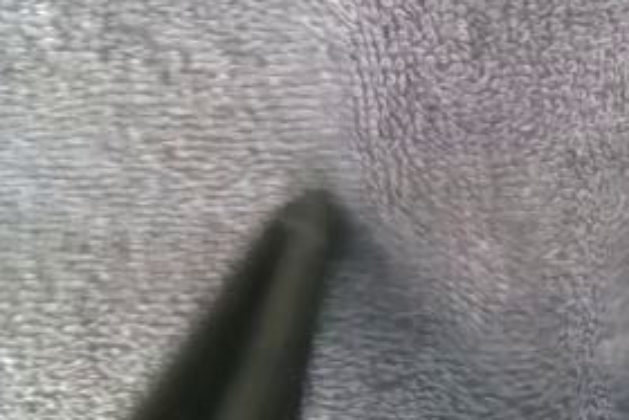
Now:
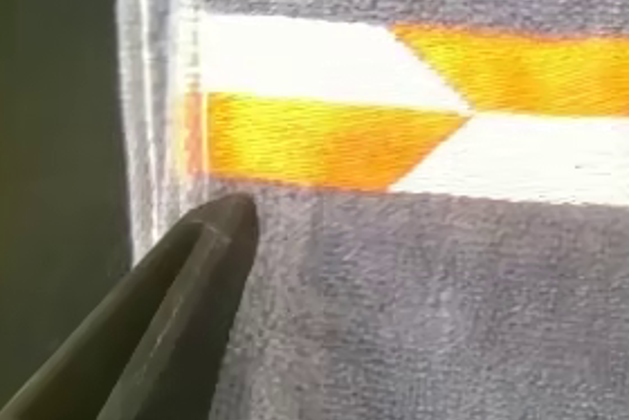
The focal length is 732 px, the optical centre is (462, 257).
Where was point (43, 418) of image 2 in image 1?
on the gripper
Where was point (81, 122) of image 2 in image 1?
out of view
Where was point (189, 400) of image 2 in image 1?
on the gripper
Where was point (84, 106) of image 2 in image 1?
out of view
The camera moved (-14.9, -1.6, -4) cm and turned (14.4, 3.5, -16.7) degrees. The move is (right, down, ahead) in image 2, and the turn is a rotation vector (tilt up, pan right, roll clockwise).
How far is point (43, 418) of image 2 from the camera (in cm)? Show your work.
In image 1: it moves with the camera, so can't triangulate
Depth by eye ≈ 8.0 cm
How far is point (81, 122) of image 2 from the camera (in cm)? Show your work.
In image 1: out of view, so can't triangulate
Depth by eye ≈ 18.8 cm
